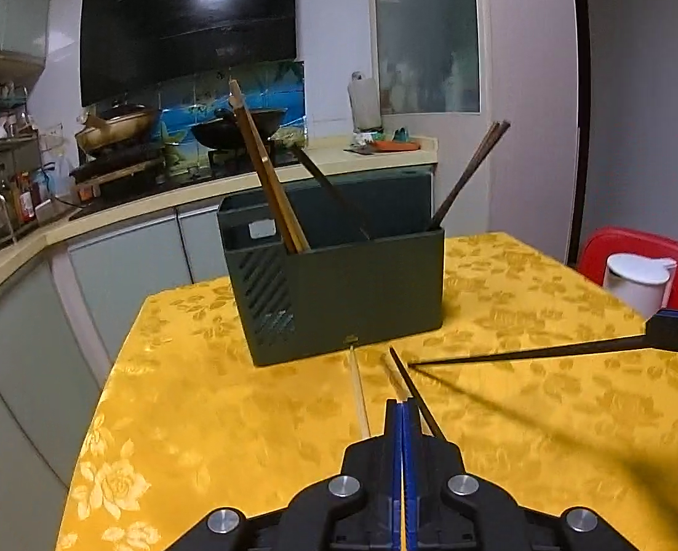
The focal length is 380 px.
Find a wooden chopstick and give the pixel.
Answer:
(392, 367)

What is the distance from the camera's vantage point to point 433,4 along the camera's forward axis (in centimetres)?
89.9

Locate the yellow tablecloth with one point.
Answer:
(550, 403)

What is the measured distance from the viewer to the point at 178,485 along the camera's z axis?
0.803 ft

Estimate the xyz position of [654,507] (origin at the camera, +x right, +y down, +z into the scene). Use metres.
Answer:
(0.213, 0.156, 0.154)

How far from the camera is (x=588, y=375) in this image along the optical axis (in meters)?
0.30

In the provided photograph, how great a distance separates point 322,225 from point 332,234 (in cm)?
1.4

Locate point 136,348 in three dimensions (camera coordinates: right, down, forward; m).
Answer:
(-0.266, 0.086, 0.436)

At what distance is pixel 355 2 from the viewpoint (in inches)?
51.71

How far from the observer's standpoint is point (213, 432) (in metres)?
0.30

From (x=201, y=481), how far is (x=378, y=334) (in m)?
0.23

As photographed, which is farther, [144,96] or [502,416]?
[144,96]

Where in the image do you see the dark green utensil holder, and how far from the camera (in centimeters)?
(335, 286), 35.8 centimeters

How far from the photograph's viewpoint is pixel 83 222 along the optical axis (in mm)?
887

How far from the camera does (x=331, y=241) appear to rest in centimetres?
38.5

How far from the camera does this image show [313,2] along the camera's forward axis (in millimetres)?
1279

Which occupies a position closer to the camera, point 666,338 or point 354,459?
point 354,459

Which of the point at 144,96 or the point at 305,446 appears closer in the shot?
the point at 305,446

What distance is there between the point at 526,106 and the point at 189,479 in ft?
3.20

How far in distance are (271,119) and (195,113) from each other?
0.45 meters
